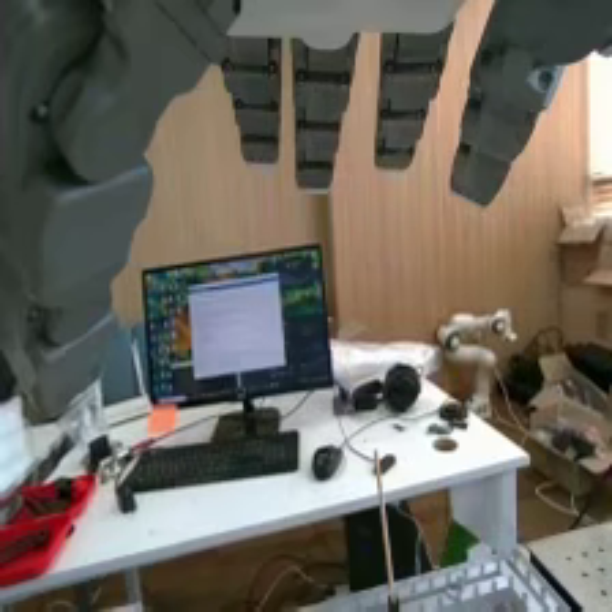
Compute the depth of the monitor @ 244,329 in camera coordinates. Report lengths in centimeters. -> 111.0 cm
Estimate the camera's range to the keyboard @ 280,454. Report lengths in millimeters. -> 952 mm
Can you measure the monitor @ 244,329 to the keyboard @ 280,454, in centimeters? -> 30.6 cm
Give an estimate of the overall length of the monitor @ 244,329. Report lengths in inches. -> 20.7 in
